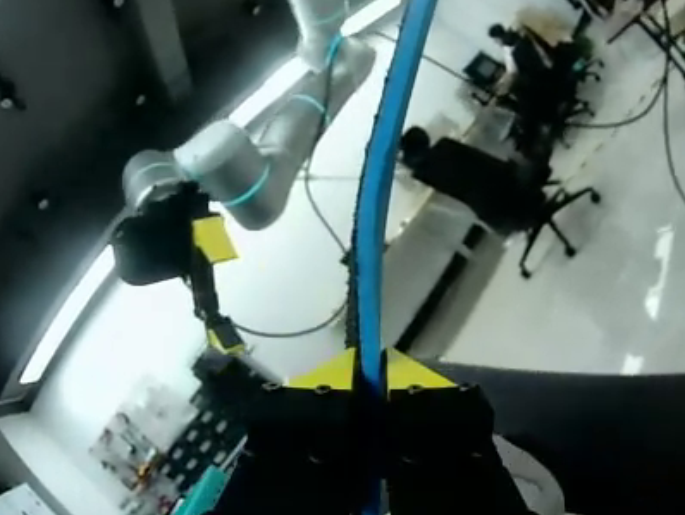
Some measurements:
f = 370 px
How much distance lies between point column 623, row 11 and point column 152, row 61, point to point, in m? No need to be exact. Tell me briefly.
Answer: That's roughly 2.9 m.
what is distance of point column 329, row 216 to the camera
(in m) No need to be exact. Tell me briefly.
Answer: Around 3.2 m.
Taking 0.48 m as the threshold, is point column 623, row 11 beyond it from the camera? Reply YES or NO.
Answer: YES.
